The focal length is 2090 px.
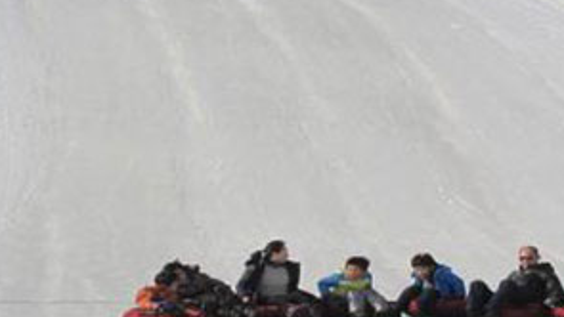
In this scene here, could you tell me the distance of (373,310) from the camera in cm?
1687

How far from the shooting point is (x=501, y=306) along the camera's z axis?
16757 millimetres

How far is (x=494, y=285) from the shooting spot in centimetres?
1904

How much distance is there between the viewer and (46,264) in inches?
765

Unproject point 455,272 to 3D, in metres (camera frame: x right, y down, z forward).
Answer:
(1.63, 1.07, 19.65)

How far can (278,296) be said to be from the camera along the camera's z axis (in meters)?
16.7

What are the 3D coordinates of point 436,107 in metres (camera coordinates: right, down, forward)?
(2.04, -0.67, 27.52)

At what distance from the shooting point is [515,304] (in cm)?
1679

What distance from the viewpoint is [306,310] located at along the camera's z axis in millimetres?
16649

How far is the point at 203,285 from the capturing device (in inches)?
640

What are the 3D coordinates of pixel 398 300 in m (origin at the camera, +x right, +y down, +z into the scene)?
(0.96, 1.18, 17.34)

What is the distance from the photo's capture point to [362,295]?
16.9 metres
